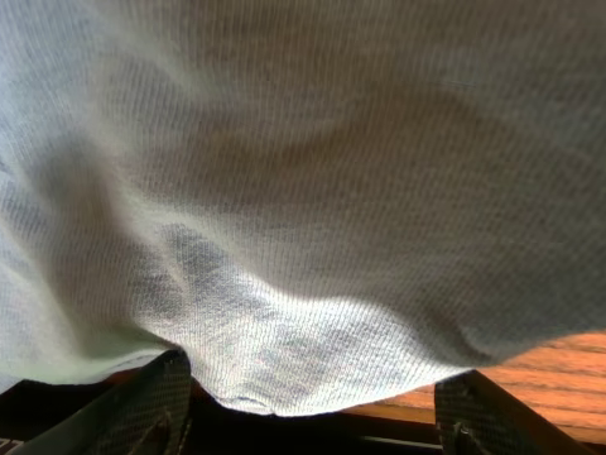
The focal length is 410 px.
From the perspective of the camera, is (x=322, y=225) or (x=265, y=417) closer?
(x=322, y=225)

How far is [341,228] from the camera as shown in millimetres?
63

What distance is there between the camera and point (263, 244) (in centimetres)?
6.8

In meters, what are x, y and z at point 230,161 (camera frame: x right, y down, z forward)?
(-0.011, -0.010, 0.062)

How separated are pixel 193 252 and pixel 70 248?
0.026m

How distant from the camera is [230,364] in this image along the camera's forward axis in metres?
0.091

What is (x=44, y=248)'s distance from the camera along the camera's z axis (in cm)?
8.2

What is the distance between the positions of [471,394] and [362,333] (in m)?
0.026

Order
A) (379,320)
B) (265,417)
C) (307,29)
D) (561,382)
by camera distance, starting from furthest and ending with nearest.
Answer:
(265,417) → (561,382) → (379,320) → (307,29)

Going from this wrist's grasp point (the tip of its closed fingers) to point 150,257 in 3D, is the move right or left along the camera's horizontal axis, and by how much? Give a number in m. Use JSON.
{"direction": "left", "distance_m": 0.031}

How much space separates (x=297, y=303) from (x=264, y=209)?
0.021 meters

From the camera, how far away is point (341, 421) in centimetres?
12.1

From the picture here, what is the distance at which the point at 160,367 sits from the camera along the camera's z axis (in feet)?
0.276

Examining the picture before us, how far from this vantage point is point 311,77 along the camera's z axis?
5.2 centimetres

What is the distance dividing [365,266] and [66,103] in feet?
0.173

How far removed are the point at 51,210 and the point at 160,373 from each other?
0.124 feet

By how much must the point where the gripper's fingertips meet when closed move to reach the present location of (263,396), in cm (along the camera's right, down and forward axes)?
(-1.1, 0.4, -0.2)

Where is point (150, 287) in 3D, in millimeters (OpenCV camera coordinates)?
(-31, 12, 84)

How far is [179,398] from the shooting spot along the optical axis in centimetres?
9.5

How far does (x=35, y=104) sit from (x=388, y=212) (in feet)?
0.186

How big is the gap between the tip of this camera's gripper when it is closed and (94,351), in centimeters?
5.1

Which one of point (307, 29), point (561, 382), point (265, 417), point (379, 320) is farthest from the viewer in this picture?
point (265, 417)

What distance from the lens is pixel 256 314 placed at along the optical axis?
81 millimetres

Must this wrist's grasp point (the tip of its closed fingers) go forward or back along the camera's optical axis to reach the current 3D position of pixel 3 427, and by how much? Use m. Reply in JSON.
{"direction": "forward", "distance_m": 0.023}

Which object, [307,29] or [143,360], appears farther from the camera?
[143,360]

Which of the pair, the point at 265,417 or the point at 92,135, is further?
the point at 265,417

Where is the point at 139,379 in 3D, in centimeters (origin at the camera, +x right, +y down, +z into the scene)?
(-3.1, 2.8, 7.7)
